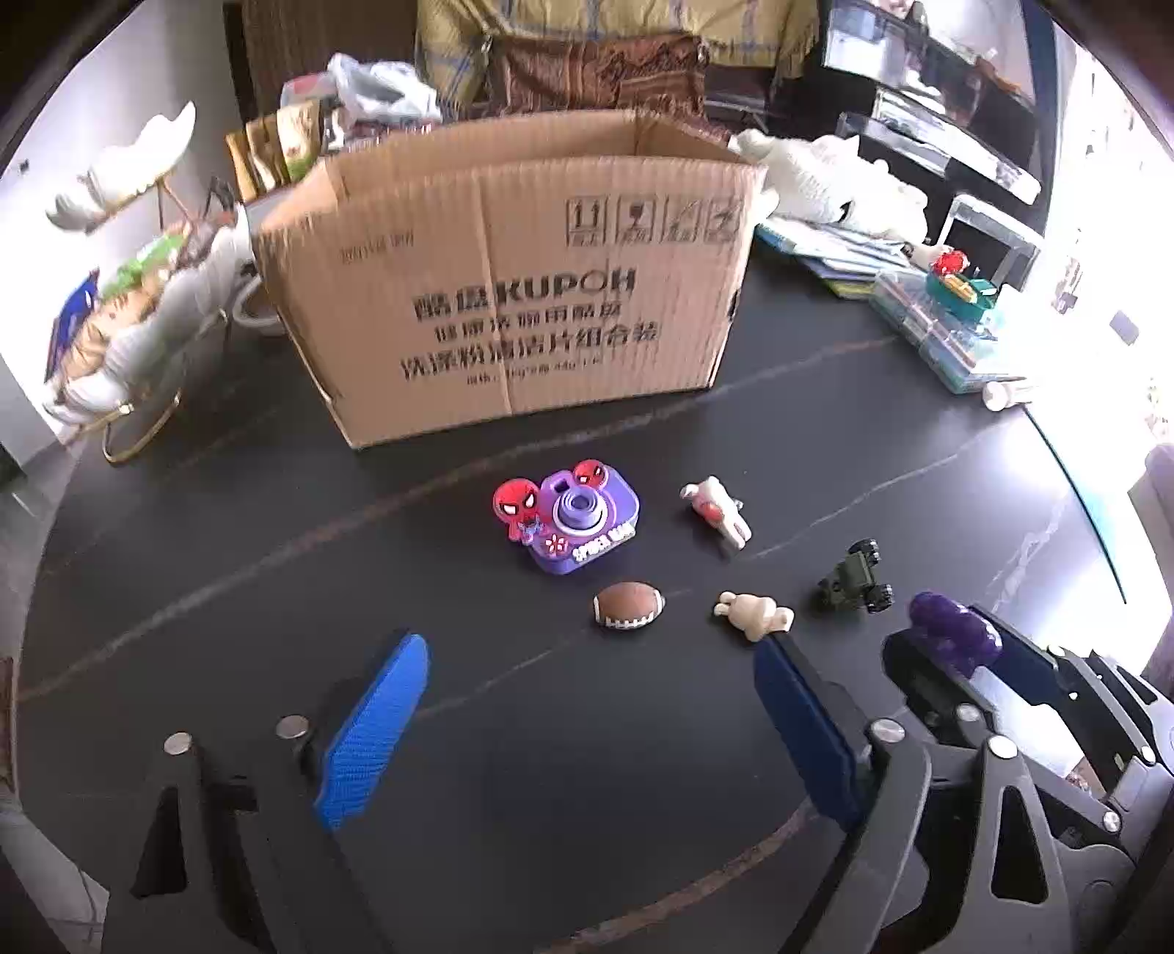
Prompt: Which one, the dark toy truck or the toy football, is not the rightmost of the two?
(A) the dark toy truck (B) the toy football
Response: B

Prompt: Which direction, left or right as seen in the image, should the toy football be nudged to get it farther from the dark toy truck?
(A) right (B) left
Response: B

